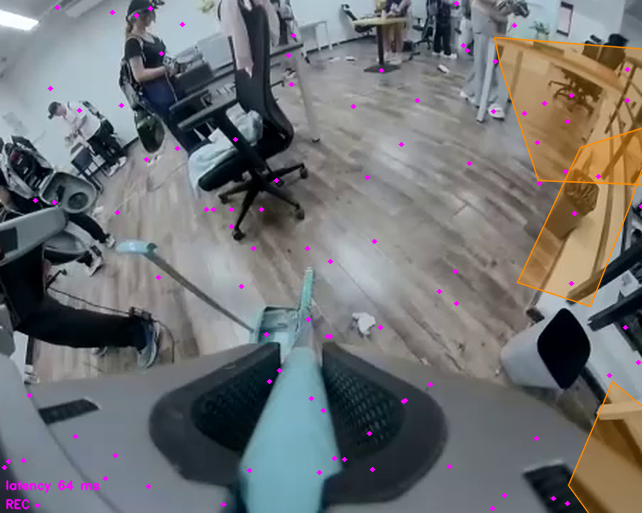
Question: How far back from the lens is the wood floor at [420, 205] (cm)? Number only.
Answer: 112.3

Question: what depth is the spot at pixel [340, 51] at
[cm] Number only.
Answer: 348.6

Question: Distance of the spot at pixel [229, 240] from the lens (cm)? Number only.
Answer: 124.5

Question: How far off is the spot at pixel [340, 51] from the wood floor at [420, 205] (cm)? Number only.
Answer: 479.2

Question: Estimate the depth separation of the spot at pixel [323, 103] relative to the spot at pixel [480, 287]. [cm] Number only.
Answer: 117.9

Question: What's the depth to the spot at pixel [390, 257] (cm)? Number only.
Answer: 100.5

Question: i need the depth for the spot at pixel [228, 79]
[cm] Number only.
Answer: 94.8

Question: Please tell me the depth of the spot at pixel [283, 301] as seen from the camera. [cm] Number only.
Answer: 99.1

